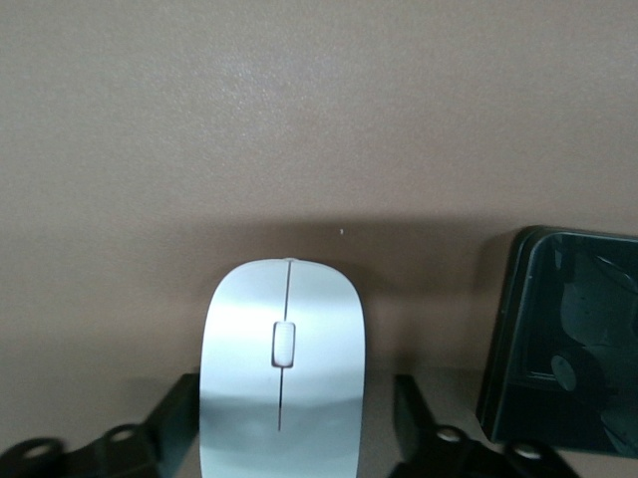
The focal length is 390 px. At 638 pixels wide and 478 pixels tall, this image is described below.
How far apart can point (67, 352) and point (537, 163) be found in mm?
197

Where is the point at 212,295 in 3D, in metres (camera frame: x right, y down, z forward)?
(-0.043, 0.020, 0.151)

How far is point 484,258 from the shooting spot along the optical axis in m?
0.148

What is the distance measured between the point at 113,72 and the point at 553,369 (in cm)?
19.3

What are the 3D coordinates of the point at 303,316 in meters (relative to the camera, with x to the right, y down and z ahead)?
(-0.006, 0.025, 0.135)

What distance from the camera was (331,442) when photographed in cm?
13.9

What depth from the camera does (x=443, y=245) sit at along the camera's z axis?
0.482 feet

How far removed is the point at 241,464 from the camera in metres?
0.138

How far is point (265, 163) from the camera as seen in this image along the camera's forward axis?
0.141 metres

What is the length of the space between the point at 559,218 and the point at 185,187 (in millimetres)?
141

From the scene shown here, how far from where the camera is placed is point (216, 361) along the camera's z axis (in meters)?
0.135

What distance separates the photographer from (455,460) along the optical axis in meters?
0.098

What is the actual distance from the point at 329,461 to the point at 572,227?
0.126 m

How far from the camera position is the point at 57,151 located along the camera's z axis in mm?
141

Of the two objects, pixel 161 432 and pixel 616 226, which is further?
pixel 616 226

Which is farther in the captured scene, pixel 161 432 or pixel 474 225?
pixel 474 225
